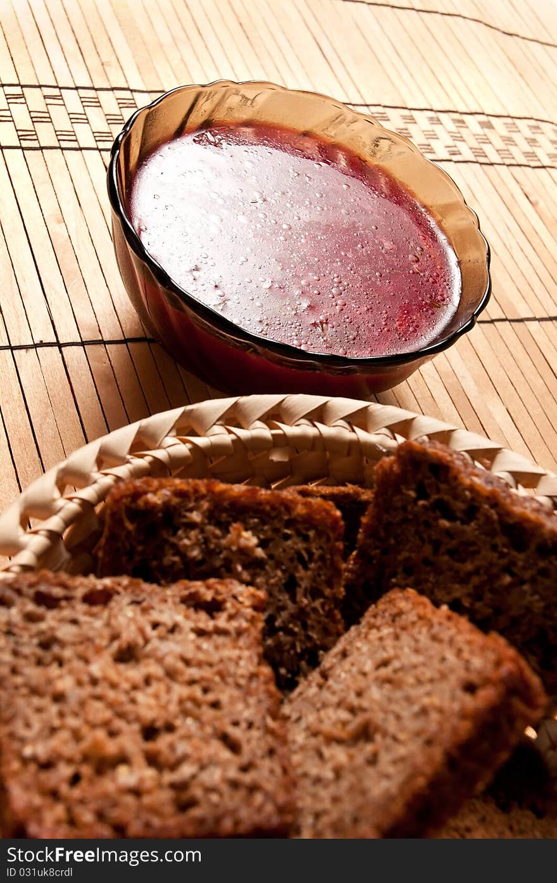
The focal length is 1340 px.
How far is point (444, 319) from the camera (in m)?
0.47
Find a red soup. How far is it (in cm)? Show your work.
Position in the image: (295, 241)
Edge pixels: (137, 172), (454, 310)
Size in the image = √((454 - 137)² + (310 - 172)²) = 346 px
Actual size ≈ 12.2 cm
Distance from the camera = focal length × actual size / size in the image = 1340 × 12.2 / 346 = 47.2 cm
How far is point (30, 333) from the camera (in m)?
0.47
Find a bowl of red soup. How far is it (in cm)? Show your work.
Position in the image: (291, 240)
Edge pixels: (111, 166), (474, 317)
Size in the image = √((474 - 111)² + (317 - 166)²) = 393 px
Actual size ≈ 13.8 cm
Distance from the camera = focal length × actual size / size in the image = 1340 × 13.8 / 393 = 47.1 cm
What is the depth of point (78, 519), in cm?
37.7
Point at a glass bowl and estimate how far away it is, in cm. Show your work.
Position in the image: (221, 335)
Edge pixels: (107, 173), (473, 321)
Size in the image = √((473 - 107)² + (321 - 173)²) = 395 px
Actual size ≈ 13.5 cm
Distance from the camera = focal length × actual size / size in the image = 1340 × 13.5 / 395 = 45.8 cm
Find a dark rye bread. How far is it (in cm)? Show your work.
Position in the image: (404, 721)
Edge pixels: (295, 823), (500, 637)
Size in the image = √((500 - 295)² + (823 - 637)²) = 277 px
Actual size ≈ 7.1 cm
Distance from the camera = focal length × actual size / size in the image = 1340 × 7.1 / 277 = 34.3 cm
